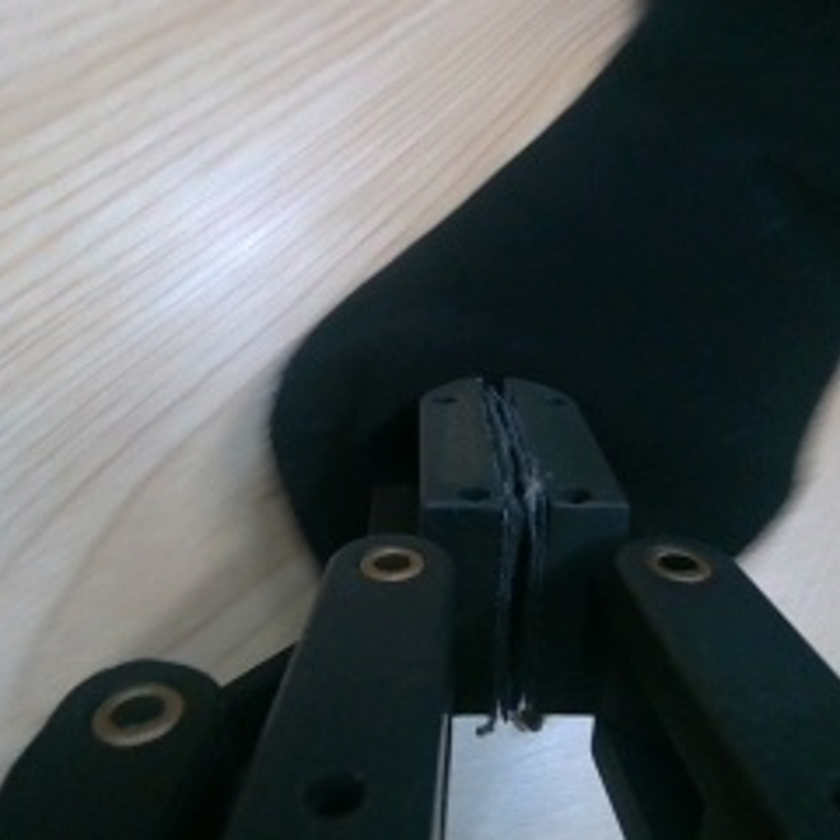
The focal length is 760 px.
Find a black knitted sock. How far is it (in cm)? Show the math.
Location: (652, 274)
Endpoints: (497, 174), (788, 477)
Span in the image = √((788 - 497)² + (477 - 174)²) = 420 px
True span ≈ 8.2 cm
Distance from the camera = focal length × true span / span in the image = 760 × 8.2 / 420 = 14.8 cm
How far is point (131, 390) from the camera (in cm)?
11.5
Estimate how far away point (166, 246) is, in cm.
12.7
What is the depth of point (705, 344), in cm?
14.6
